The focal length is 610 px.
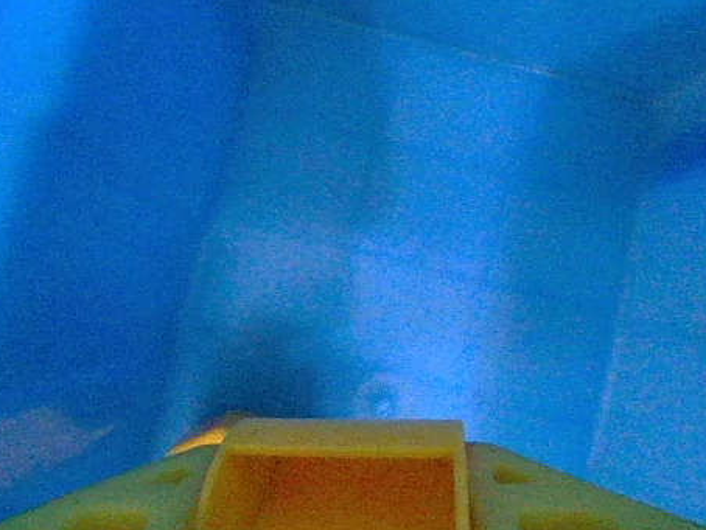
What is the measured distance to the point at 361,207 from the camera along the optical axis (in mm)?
183

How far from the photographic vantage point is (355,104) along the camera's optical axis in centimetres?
18.5

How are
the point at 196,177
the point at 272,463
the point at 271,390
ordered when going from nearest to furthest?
the point at 272,463, the point at 196,177, the point at 271,390

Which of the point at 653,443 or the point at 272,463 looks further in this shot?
the point at 653,443

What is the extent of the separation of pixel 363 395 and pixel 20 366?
0.11 metres

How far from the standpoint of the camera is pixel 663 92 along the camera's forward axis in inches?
7.08

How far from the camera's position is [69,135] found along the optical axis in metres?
0.08

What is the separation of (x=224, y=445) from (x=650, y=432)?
123 mm

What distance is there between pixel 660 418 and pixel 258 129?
135mm

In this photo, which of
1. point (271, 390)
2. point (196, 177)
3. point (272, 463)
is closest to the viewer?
point (272, 463)

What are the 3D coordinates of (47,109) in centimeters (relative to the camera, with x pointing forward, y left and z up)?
(7.3, 3.8, 1.9)

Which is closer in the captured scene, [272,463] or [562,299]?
[272,463]

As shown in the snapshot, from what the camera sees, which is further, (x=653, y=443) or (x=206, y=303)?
(x=206, y=303)

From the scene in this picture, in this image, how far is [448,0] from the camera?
6.39 inches

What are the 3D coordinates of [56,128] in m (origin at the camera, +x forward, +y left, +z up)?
(0.078, 0.039, 0.018)

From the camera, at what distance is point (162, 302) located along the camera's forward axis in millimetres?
150

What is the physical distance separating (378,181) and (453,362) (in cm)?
5.9

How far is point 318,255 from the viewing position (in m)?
0.18

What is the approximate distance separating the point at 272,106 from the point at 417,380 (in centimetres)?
9.3

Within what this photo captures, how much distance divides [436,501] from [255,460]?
0.089 ft

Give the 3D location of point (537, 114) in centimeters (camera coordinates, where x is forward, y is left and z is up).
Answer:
(18.9, -5.7, 4.7)

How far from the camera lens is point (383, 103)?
186mm

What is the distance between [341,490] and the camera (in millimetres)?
97
